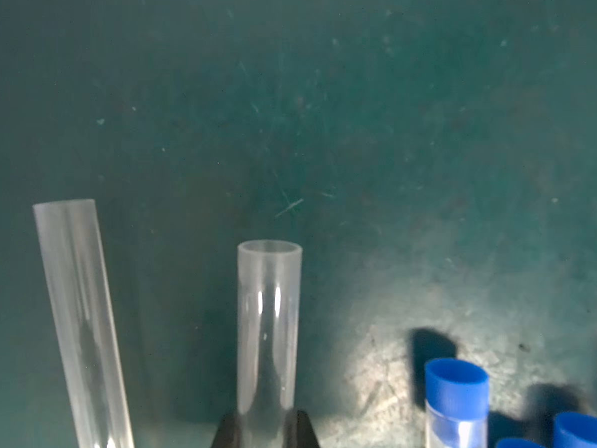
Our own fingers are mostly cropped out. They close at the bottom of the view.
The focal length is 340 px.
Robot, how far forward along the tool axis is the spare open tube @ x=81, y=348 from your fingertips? approximately 13 mm
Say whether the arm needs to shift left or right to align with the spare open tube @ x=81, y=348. left
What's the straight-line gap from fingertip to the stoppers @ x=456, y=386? approximately 54 mm
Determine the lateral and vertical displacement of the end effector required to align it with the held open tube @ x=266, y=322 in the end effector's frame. right by 1 mm, then up by 32 mm
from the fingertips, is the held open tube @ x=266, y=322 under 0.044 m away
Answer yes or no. yes
